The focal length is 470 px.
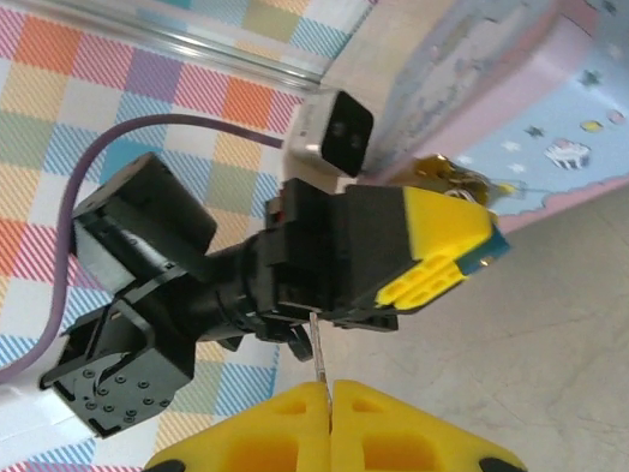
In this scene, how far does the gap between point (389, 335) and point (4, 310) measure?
619 mm

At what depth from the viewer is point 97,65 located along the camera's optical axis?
2.719 ft

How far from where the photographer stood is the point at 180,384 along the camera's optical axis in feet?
0.952

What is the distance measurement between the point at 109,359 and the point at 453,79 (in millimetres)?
244

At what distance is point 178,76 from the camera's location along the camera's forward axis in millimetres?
872

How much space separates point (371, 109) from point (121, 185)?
1.342ft

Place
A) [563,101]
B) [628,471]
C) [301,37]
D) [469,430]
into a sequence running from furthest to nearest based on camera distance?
[301,37], [469,430], [628,471], [563,101]

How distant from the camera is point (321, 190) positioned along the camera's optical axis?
27.1 centimetres

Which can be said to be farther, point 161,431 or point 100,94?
point 100,94

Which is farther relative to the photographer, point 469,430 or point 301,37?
point 301,37

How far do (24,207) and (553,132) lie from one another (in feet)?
2.631

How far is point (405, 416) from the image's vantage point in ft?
0.248

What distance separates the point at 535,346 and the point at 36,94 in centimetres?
84.6

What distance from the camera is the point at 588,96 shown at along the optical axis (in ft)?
0.533

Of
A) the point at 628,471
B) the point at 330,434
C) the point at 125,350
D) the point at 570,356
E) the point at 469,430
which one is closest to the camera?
the point at 330,434

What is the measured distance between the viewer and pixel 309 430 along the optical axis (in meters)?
0.072

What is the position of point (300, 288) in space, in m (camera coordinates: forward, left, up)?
(0.230, 0.007, -0.026)

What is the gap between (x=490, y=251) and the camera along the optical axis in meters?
0.208

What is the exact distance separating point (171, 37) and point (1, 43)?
0.273 m

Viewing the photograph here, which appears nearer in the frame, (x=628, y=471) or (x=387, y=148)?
(x=628, y=471)

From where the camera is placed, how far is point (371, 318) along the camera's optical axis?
0.255 meters

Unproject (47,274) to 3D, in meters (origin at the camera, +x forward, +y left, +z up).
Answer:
(0.751, 0.424, -0.061)

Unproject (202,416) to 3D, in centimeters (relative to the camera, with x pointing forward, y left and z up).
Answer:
(79.1, 18.7, -30.1)
